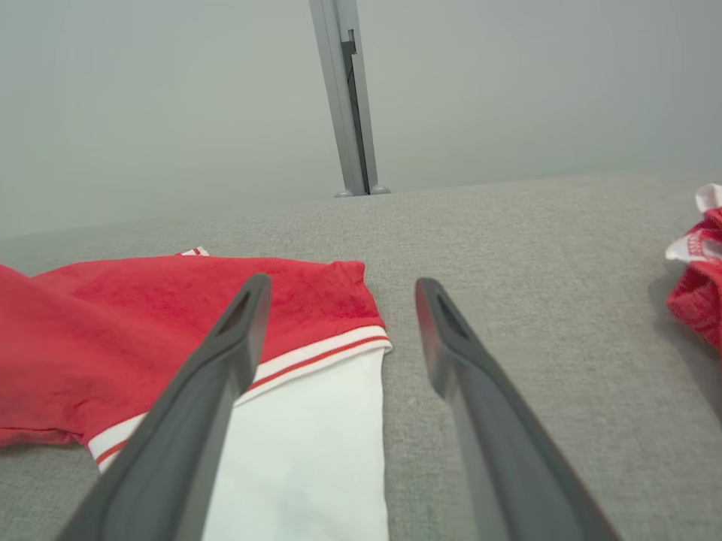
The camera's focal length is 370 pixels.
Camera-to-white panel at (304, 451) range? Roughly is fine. Approximately 16 centimeters
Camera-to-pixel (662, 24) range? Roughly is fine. Approximately 49 centimeters
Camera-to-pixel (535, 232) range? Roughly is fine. Approximately 28 centimeters
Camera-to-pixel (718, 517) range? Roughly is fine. Approximately 13 centimeters
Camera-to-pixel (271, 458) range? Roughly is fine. Approximately 16 centimeters
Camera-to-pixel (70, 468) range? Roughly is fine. Approximately 17 centimeters
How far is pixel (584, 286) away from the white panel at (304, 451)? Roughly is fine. Approximately 19 centimeters
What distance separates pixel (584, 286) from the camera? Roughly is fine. Approximately 22 centimeters
